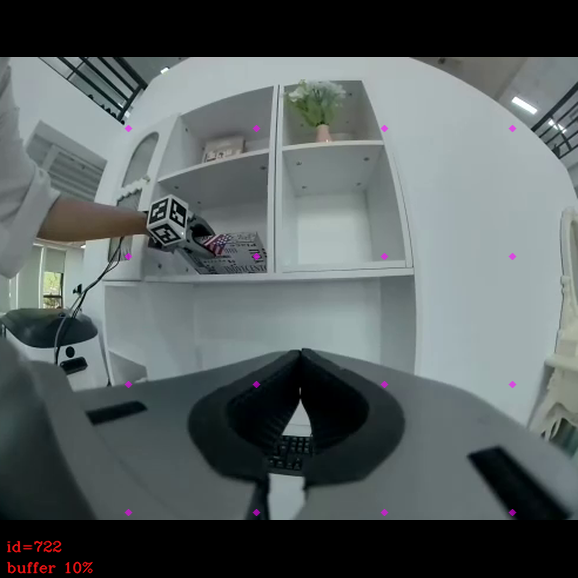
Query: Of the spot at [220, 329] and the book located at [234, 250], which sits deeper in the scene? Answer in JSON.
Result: {"answer": "spot at [220, 329]"}
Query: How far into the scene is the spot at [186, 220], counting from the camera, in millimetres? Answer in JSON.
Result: {"answer_mm": 356}
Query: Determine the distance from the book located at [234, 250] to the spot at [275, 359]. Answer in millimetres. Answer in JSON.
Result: {"answer_mm": 398}
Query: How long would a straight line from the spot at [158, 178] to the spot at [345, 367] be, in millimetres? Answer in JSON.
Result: {"answer_mm": 681}
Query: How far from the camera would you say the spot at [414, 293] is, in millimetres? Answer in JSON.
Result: {"answer_mm": 308}
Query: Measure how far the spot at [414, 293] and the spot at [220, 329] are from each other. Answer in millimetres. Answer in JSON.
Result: {"answer_mm": 618}
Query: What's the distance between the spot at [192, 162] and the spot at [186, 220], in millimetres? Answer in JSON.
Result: {"answer_mm": 434}
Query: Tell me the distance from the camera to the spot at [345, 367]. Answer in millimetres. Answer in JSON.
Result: {"answer_mm": 86}
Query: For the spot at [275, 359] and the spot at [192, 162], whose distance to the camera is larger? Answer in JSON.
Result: {"answer": "spot at [192, 162]"}
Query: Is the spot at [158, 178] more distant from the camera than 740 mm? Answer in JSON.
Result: {"answer": false}
